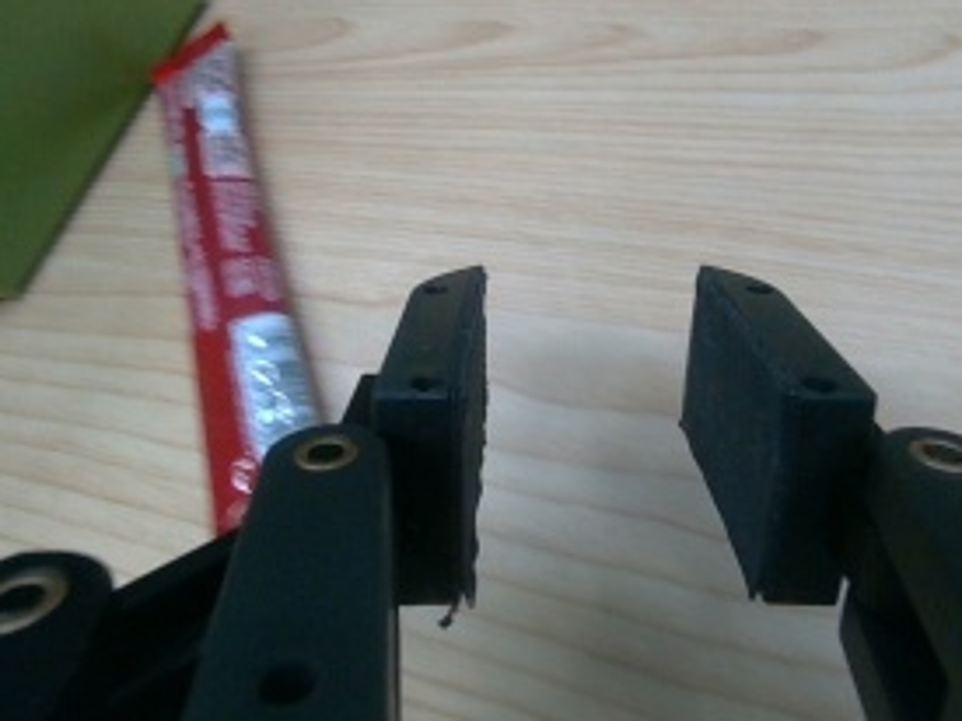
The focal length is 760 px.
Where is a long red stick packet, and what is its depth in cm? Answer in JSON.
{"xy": [260, 404], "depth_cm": 14.7}
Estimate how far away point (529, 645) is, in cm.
12.7
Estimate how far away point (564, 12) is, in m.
0.219
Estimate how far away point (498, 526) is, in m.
0.139
